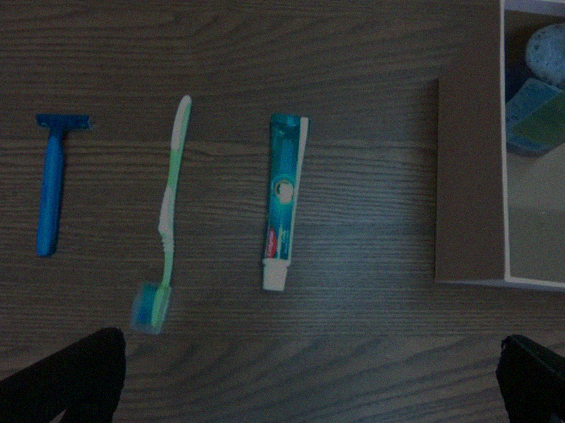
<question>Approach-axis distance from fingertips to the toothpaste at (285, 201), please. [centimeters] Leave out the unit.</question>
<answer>19.8</answer>
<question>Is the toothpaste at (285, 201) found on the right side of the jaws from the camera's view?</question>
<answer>no</answer>
